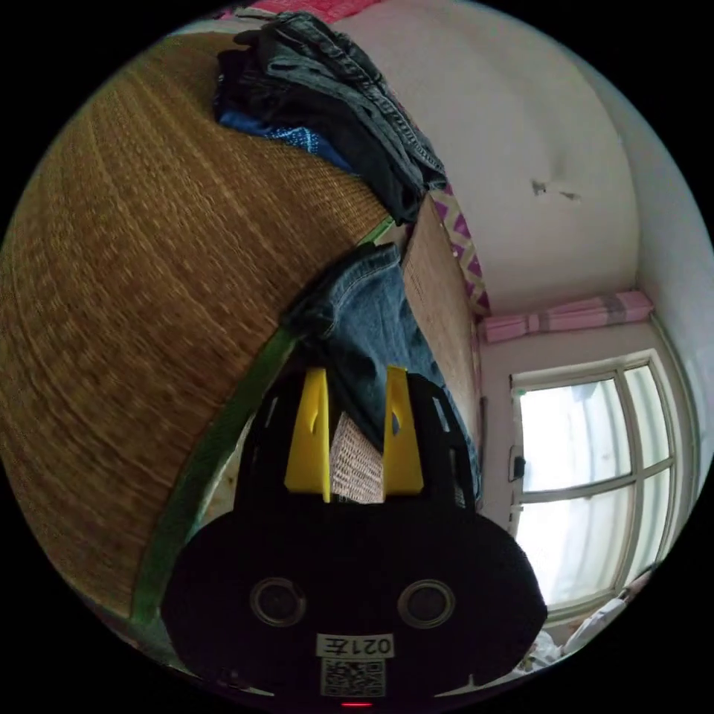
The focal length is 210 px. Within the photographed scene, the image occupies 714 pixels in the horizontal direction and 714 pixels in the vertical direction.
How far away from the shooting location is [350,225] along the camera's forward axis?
22.7cm

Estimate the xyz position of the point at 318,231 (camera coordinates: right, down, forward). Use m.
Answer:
(-0.041, -0.128, 0.179)

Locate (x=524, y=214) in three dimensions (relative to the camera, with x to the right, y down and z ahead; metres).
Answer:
(1.393, -1.264, 1.180)

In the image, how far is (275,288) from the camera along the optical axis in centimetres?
13.5

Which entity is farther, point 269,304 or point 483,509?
point 483,509

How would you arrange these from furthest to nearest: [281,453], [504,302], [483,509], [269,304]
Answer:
[504,302]
[483,509]
[269,304]
[281,453]

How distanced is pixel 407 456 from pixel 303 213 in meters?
0.209

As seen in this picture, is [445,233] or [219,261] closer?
[219,261]

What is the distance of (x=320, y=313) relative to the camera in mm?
140

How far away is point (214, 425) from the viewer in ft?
0.294

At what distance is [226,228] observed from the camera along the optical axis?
4.12 inches

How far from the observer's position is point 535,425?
1.375m

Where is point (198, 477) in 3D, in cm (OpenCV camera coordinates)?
(-7.9, 5.5, 7.5)

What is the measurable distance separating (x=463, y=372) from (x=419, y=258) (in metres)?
0.553

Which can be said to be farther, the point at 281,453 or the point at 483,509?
the point at 483,509

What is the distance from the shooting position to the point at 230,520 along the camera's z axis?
4.5 cm

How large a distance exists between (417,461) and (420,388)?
41 mm

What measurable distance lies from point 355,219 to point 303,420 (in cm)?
26.1

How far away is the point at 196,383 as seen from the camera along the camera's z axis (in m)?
0.086

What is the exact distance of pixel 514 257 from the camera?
4.937ft

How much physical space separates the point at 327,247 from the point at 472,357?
1.326m

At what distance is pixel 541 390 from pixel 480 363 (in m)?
0.664

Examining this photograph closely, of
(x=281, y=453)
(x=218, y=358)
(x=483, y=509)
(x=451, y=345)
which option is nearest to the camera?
(x=281, y=453)
